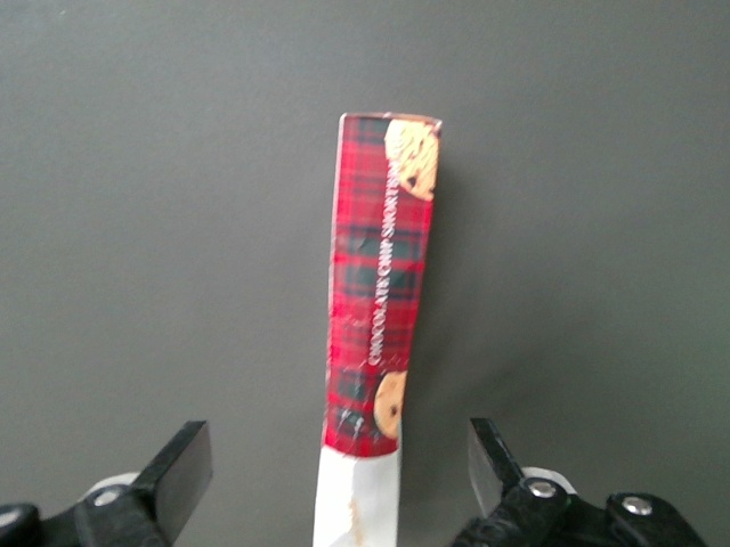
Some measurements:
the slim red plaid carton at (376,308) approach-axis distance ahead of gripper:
1.3 inches.
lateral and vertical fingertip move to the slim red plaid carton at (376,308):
Right by 0.6 inches and up by 1.4 inches.
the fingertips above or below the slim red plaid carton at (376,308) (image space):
Below.
